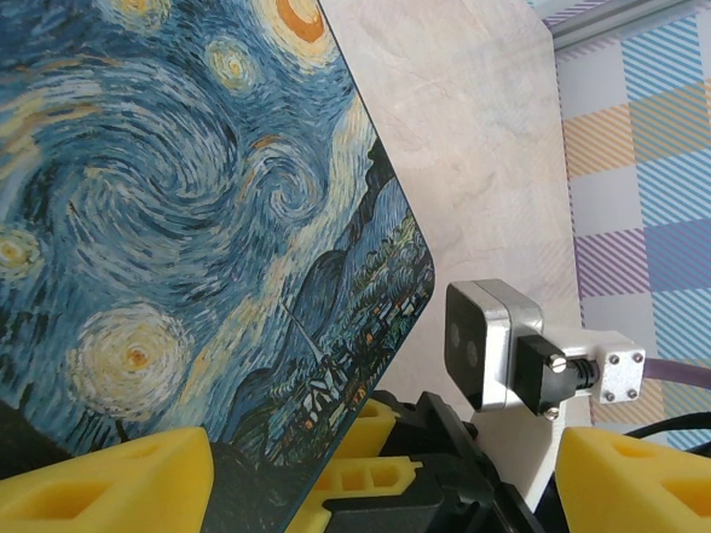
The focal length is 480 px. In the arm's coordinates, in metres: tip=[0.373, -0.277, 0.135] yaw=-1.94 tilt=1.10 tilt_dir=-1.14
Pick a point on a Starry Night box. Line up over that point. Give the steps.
Starry Night box: pixel (181, 224)
Where the gripper would land: (257, 441)
Offset right in the image ≈ -0.027 m
Offset up in the image ≈ 0.047 m
Image right, in the arm's axes = (cos(yaw), sin(yaw)) = (cos(-1.94), sin(-1.94)) = (-0.361, -0.933)
Image up, in the arm's axes = (-sin(yaw), cos(yaw)) = (0.933, -0.361)
Move = offset right * image right + offset up * image up = -0.027 * (-0.361, -0.933) + 0.047 * (0.933, -0.361) = (0.054, 0.008) m
New position = tip + move = (0.373, -0.277) + (0.054, 0.008) = (0.427, -0.269) m
Length of the move = sqrt(0.054^2 + 0.008^2) = 0.055 m
Lined up before the move (within 0.02 m)? 0.055 >= 0.02, so no
